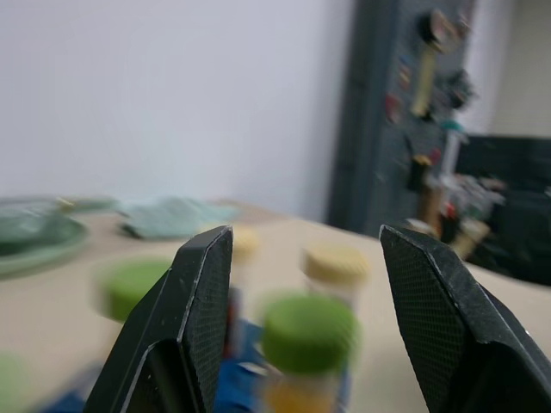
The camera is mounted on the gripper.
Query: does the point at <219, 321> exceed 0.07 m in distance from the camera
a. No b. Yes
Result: b.
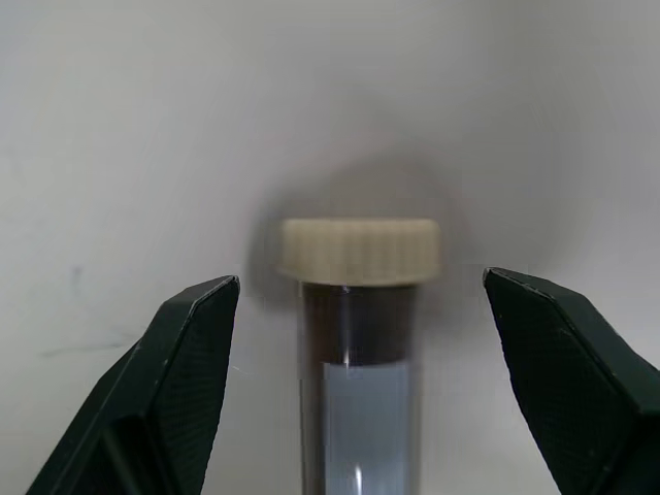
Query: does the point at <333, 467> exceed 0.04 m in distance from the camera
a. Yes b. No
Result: a.
